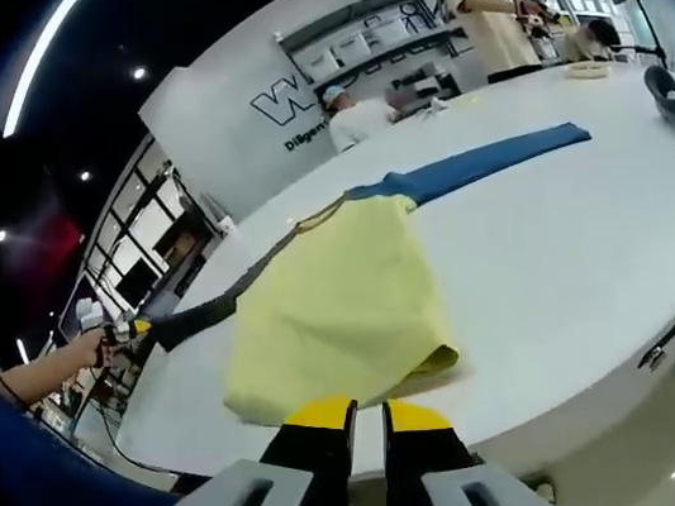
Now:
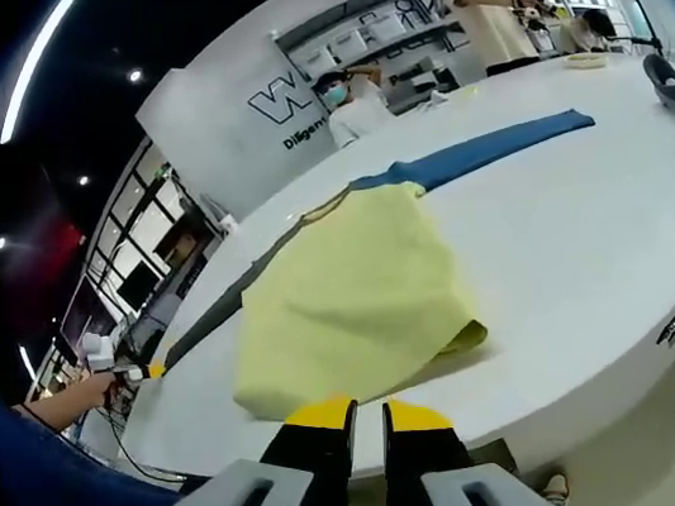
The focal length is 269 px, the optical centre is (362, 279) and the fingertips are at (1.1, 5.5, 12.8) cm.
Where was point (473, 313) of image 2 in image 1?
[446, 337]
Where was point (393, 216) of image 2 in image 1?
[382, 231]
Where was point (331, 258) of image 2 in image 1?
[321, 270]
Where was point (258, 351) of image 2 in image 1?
[249, 357]
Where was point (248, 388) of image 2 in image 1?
[238, 394]
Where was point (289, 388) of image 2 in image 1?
[275, 397]
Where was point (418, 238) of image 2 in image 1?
[404, 255]
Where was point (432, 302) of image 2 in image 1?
[410, 322]
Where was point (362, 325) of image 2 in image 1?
[345, 340]
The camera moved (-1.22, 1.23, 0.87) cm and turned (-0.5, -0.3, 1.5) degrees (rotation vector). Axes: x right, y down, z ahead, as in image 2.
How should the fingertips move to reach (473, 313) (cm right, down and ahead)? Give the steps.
Same point in image 1: (446, 337)
Lens distortion: too large to triangulate
Depth ≈ 14.0 cm
Right of the camera ≈ 6.2 cm
Down from the camera ≈ 1.9 cm
Offset = (right, down, depth) − fingertips = (6.2, 1.9, 14.0) − (1.1, 5.5, 12.8) = (5.1, -3.6, 1.2) cm
Would the fingertips close on that exact spot? no
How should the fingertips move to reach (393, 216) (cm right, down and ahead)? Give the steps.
Same point in image 1: (382, 231)
Lens distortion: small
Corrected for the turn = (382, 231) rotated by (0.5, 0.3, -1.5) degrees = (382, 228)
Disparity in y = 228 − 216 = 12 px
Pixels from centre = 228 − 279 = -51 px
Depth = (focal length × move down − pixels from centre × move ahead) / disparity = (269 × 1.23 − (-51) × 0.87) / 12 = (330.87 − (-44.37)) / 12 = 375.24 / 12 = 31.3 cm
Right of the camera = (x − centre x) × depth / focal length = (393 − 362) × 31.3 / 269 = 3.6 cm
Down from the camera = (y − centre y) × depth / focal length = (216 − 279) × 31.3 / 269 = -7.3 cm
Offset = (right, down, depth) − fingertips = (3.6, -7.3, 31.3) − (1.1, 5.5, 12.8) = (2.5, -12.8, 18.5) cm
Would the fingertips close on that exact spot? no
